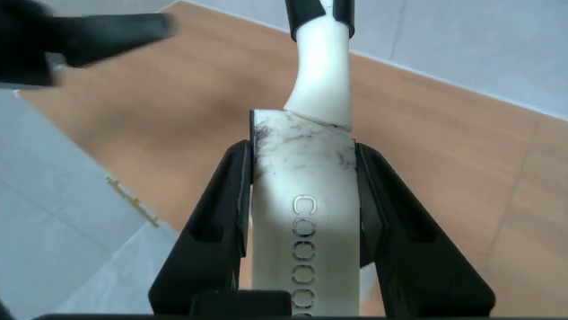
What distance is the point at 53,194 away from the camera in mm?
973

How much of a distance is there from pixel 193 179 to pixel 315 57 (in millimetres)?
467

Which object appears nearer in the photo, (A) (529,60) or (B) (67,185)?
(A) (529,60)

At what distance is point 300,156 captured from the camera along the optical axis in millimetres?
126

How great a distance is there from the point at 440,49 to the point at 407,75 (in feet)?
0.29

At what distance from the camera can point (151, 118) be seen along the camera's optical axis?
691mm

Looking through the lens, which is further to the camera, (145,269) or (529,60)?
(145,269)

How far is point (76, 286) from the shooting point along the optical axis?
1.21 m

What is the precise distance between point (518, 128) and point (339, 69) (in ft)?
1.93

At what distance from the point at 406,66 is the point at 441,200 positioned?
360mm

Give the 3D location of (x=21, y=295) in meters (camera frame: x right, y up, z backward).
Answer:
(-0.952, -0.492, -1.042)

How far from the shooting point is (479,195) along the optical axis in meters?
0.48

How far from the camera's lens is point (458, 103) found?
0.61m

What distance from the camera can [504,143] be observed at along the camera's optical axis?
53.5 cm

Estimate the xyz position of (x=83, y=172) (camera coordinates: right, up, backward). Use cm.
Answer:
(-71.0, -4.3, -102.0)

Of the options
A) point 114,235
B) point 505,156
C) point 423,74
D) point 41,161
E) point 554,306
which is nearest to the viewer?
point 554,306

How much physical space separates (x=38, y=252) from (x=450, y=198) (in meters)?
1.29

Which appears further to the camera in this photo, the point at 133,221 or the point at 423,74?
the point at 133,221

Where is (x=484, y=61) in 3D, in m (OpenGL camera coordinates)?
(0.396, 0.194, -0.573)

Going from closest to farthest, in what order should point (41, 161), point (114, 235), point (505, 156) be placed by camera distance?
1. point (505, 156)
2. point (41, 161)
3. point (114, 235)

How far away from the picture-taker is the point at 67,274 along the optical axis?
1.15 meters

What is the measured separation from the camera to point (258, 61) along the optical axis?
79.4 cm

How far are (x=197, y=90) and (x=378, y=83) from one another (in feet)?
1.45
